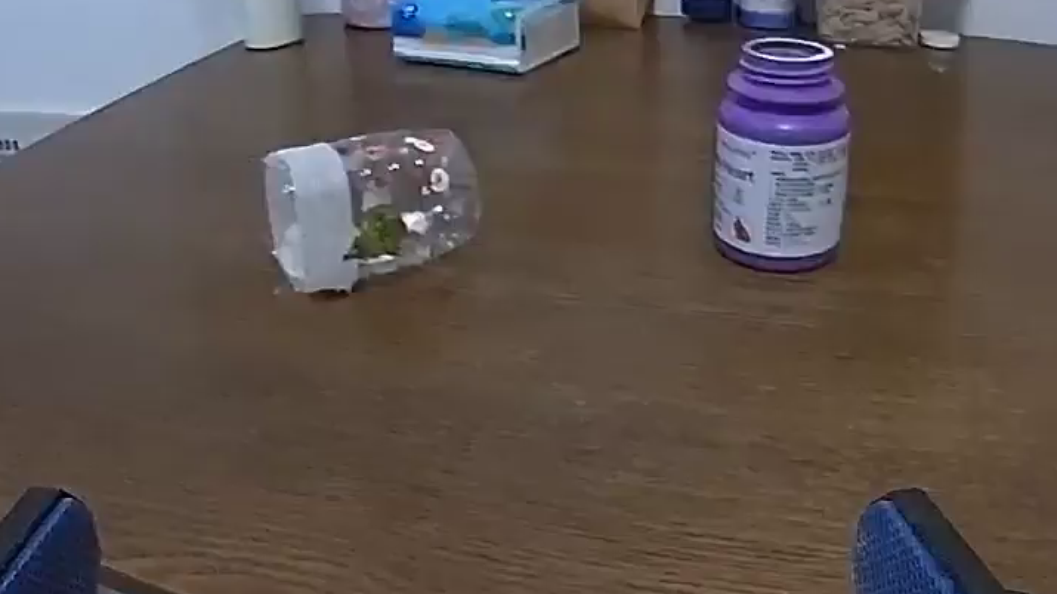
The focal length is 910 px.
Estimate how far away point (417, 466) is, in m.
0.306
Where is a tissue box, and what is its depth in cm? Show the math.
Pixel: (470, 25)
Endpoints: (390, 24), (580, 33)
Size in the image = √((580 - 390)² + (33 - 24)²) = 190 px
Actual size ≈ 16.5 cm
Depth = focal length × actual size / size in the image = 910 × 16.5 / 190 = 79.0 cm
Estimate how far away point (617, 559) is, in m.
0.257
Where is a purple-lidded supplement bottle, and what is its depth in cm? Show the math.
Pixel: (782, 152)
Endpoints: (773, 269), (791, 39)
Size in the image = √((791 - 773)² + (269 - 39)²) = 231 px
Actual size ≈ 10.6 cm
Depth = focal length × actual size / size in the image = 910 × 10.6 / 231 = 41.8 cm
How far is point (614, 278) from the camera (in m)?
0.415
